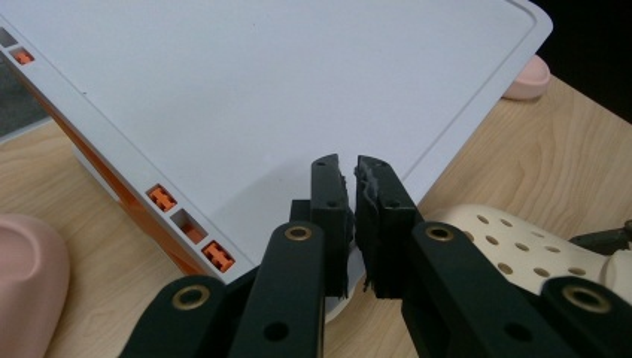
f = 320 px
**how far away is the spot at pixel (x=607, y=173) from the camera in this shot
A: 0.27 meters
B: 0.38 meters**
B

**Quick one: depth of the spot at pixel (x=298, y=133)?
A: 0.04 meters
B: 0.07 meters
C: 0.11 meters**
C

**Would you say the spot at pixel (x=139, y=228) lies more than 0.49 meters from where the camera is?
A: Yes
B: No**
B

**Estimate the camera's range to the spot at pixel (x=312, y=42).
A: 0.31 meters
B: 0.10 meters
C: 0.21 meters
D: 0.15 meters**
D

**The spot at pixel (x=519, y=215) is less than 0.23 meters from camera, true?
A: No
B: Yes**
A

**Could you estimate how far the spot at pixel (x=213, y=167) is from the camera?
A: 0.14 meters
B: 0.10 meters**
B

